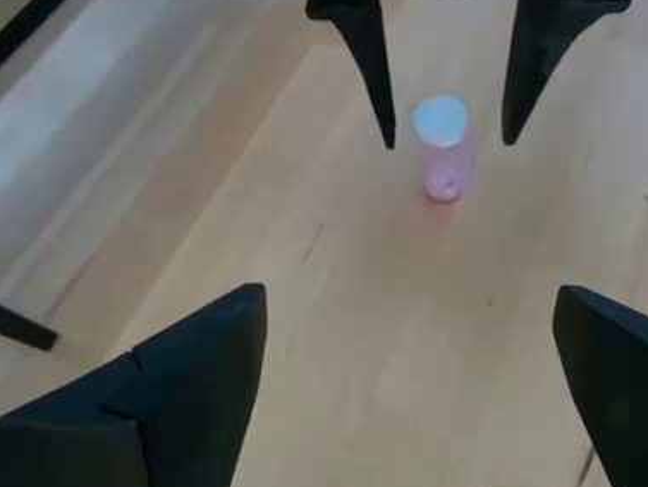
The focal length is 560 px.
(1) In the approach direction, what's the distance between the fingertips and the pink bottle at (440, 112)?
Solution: 175 mm.
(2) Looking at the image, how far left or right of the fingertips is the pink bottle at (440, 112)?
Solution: 29 mm right.
